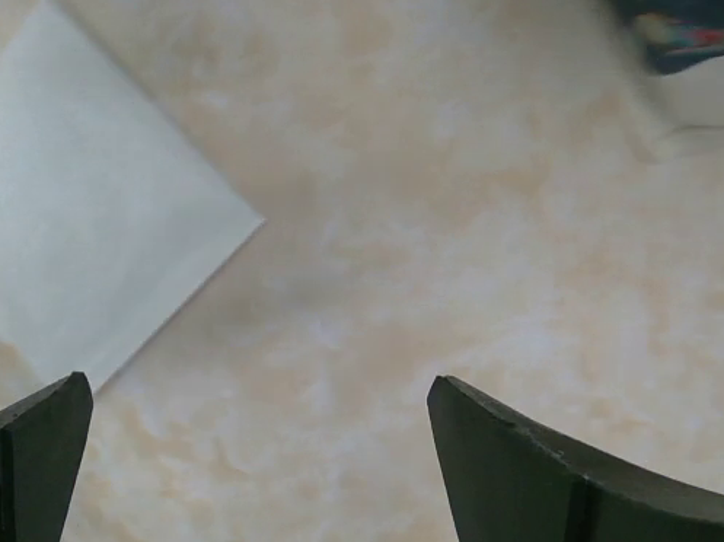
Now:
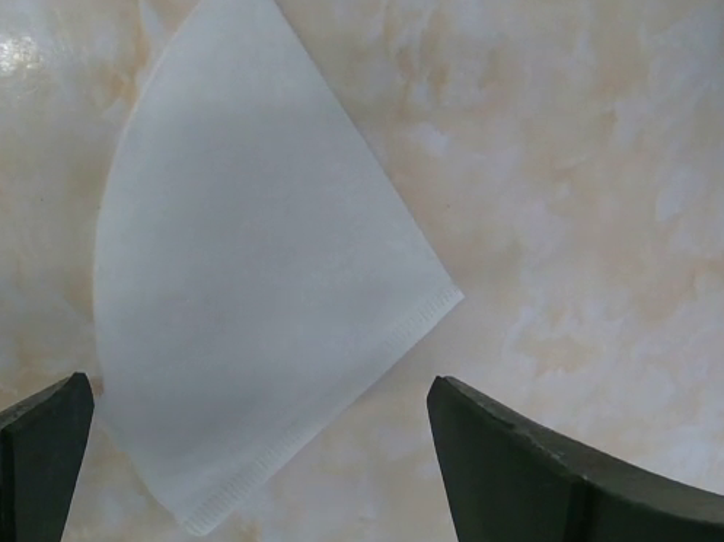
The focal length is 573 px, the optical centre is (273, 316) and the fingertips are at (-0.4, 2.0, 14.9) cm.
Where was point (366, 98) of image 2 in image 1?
[156, 77]
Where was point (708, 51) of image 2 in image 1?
[444, 10]
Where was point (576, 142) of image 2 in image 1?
[341, 90]
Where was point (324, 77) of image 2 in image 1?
[122, 69]
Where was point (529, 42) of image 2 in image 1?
[281, 23]
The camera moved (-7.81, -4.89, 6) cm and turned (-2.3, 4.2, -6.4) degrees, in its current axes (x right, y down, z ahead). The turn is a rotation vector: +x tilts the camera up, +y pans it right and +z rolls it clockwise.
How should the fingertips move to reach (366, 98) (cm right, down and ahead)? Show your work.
Same point in image 1: (156, 77)
Lens distortion: small
With the camera's turn undone = (156, 77) rotated by (2.3, -4.2, 6.4) degrees = (139, 31)
Shift in x = 139 − 366 = -227 px
Pixels from centre = 139 − 273 = -134 px
Depth = (focal length × move right − pixels from centre × move ahead) / shift = (573 × (-7.81) − (-134) × 6) / (-227) = (-4475.13 − (-804)) / (-227) = -3671.13 / (-227) = 16.2 cm
Right of the camera = (x − centre x) × depth / focal length = (366 − 273) × 16.2 / 573 = 2.6 cm
Down from the camera = (y − centre y) × depth / focal length = (98 − 316) × 16.2 / 573 = -6.2 cm
Offset = (right, down, depth) − fingertips = (2.6, -6.2, 16.2) − (-0.4, 2.0, 14.9) = (3.0, -8.2, 1.3) cm
Is that point where the fingertips would close? no
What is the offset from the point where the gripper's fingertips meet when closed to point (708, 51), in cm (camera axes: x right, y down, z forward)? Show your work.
Same point in image 1: (444, 10)
Lens distortion: small
With the camera's turn undone = (444, 10) rotated by (2.3, -4.2, 6.4) degrees = (436, 6)
Shift in x = 436 − 708 = -272 px
Pixels from centre = 436 − 273 = 163 px
Depth = (focal length × move right − pixels from centre × move ahead) / shift = (573 × (-7.81) − 163 × 6) / (-272) = (-4475.13 − 978) / (-272) = -5453.13 / (-272) = 20.0 cm
Right of the camera ≈ 15.4 cm
Down from the camera ≈ -9.4 cm
Offset = (right, down, depth) − fingertips = (15.4, -9.4, 20.0) − (-0.4, 2.0, 14.9) = (15.8, -11.4, 5.1) cm
Is that point where the fingertips would close? no
